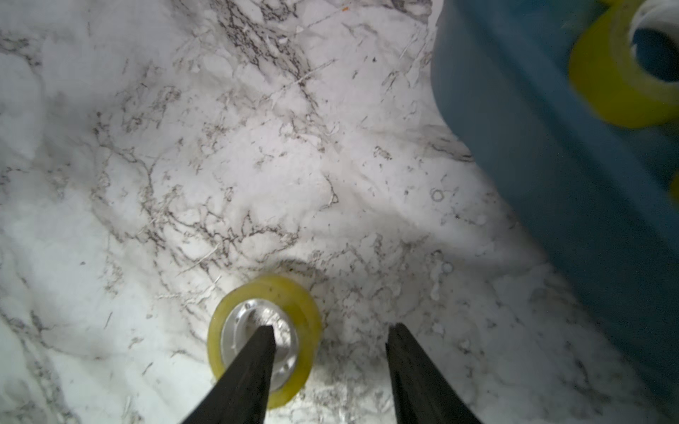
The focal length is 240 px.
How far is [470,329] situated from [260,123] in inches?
5.55

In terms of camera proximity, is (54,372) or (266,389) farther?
(54,372)

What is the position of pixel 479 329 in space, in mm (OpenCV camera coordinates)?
(66, 50, 105)

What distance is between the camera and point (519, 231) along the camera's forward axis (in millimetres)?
104

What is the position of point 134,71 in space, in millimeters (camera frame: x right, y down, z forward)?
(-124, -80, 149)

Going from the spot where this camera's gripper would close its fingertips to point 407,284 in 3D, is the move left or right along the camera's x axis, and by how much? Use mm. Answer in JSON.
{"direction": "right", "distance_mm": 35}

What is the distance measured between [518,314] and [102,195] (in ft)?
0.76

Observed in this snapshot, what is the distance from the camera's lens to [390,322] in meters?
0.11

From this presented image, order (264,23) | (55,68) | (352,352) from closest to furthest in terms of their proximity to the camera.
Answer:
(352,352)
(264,23)
(55,68)

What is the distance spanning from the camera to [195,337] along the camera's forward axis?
0.417 feet

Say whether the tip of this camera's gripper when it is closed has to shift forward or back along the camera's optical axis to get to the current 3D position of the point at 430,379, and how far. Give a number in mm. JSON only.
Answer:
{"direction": "back", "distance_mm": 28}

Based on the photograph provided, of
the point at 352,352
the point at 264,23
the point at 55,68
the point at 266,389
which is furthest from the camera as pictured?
the point at 55,68

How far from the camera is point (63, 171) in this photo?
15.2 centimetres

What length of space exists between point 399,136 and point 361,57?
0.04 metres

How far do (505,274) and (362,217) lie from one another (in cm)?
6.7

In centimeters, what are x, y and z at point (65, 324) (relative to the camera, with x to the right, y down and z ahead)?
(-15.9, 6.5, 14.2)

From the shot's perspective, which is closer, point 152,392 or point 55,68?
point 152,392

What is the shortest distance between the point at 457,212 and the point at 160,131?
0.17m

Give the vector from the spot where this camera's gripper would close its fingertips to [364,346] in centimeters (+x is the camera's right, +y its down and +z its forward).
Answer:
(1.5, 1.1, 1.8)

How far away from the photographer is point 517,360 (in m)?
0.10

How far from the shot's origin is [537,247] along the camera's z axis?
10.3cm

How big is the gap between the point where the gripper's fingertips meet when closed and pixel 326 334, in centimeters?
2.3

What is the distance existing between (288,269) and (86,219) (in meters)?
0.13

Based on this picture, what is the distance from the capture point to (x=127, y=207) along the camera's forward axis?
0.464 ft

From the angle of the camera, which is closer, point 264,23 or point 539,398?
point 539,398

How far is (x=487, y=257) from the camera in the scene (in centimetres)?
10.7

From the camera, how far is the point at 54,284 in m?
0.14
